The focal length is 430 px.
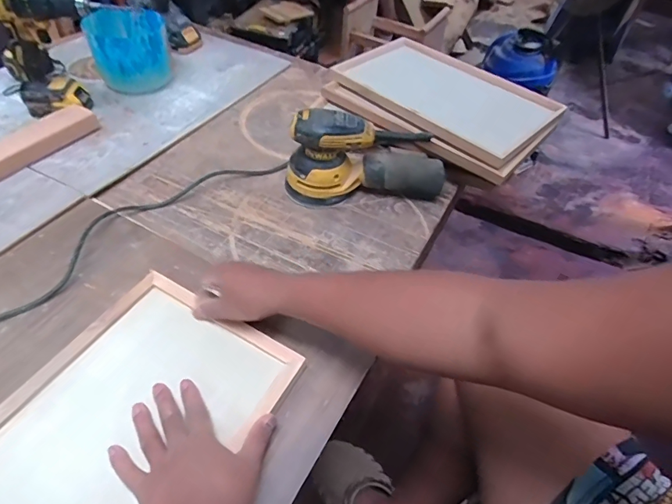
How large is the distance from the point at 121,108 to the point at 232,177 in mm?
319

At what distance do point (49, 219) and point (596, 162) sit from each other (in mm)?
2711

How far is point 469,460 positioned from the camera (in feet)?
1.824

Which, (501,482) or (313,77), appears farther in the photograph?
(313,77)

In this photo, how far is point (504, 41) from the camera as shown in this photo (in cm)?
206.0

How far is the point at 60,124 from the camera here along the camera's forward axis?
0.752 meters

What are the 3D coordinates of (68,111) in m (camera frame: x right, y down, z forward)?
(-0.483, -0.255, 0.775)

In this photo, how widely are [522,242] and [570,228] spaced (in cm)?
34.1

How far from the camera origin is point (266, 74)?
101.1 centimetres

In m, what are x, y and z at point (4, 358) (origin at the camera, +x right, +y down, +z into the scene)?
(-0.387, 0.125, 0.500)

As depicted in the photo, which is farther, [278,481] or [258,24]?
[258,24]

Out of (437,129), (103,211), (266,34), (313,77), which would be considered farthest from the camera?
(266,34)

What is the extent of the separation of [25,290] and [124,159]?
0.949 ft

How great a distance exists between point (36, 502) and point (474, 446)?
1.647 ft

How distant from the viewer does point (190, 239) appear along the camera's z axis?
0.649 meters

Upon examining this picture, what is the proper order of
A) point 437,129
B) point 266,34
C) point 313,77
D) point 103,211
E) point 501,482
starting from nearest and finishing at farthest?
point 501,482, point 103,211, point 437,129, point 313,77, point 266,34

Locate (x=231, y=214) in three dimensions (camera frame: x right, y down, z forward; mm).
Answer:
(-170, -61, 696)

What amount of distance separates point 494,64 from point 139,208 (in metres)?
1.931

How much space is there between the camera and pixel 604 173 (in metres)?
2.396

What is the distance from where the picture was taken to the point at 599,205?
7.224ft

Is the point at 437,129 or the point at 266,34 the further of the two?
the point at 266,34

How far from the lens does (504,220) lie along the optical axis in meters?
2.155

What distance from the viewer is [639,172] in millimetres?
2396
